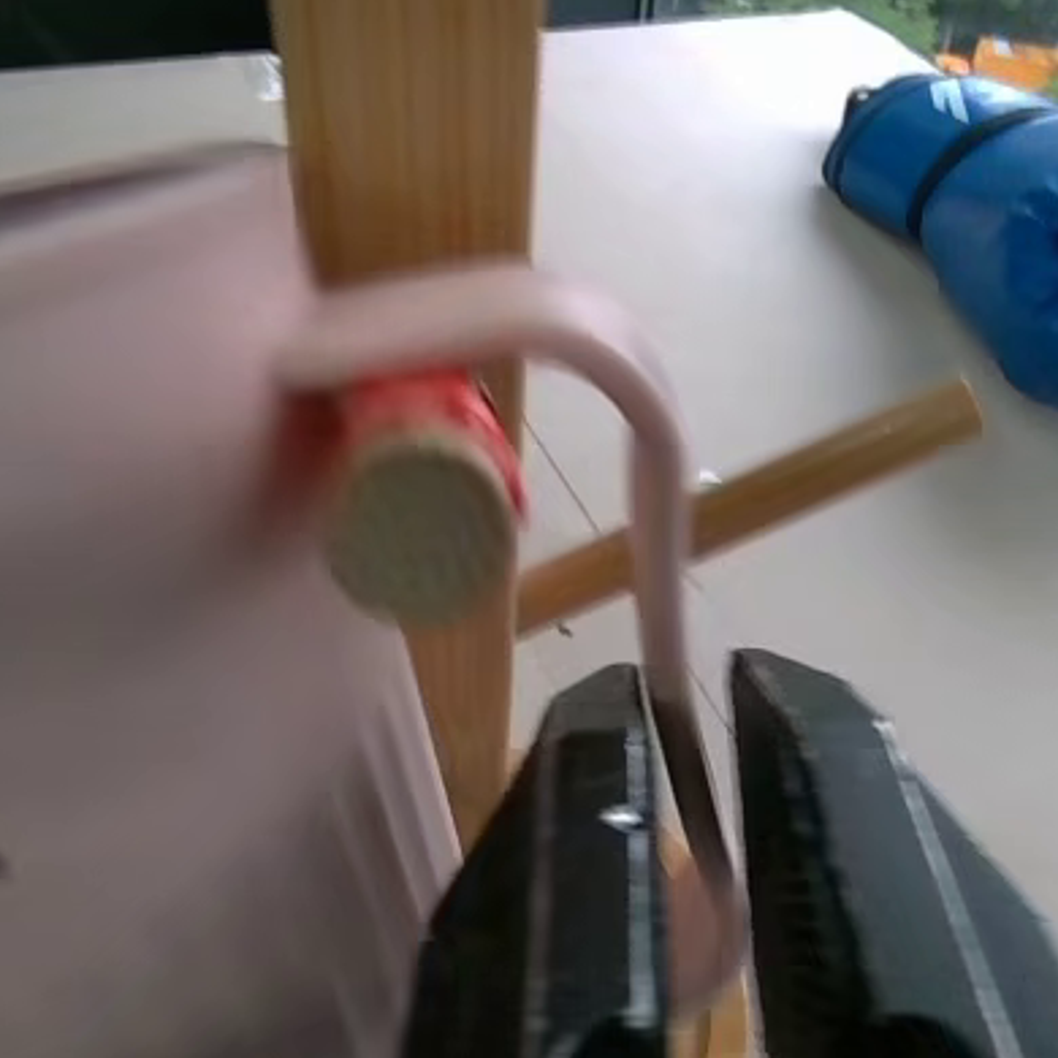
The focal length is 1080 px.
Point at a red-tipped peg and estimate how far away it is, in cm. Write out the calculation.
Pixel: (416, 505)
Endpoints: (424, 373), (424, 628)
Size in pixels = 628 − 373 = 255 px
Physical size ≈ 1.8 cm
Distance = focal length × physical size ÷ size in pixels = 1080 × 1.8 ÷ 255 = 7.6 cm
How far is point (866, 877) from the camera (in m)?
0.067
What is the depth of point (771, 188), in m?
0.516
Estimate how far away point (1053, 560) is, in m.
0.332
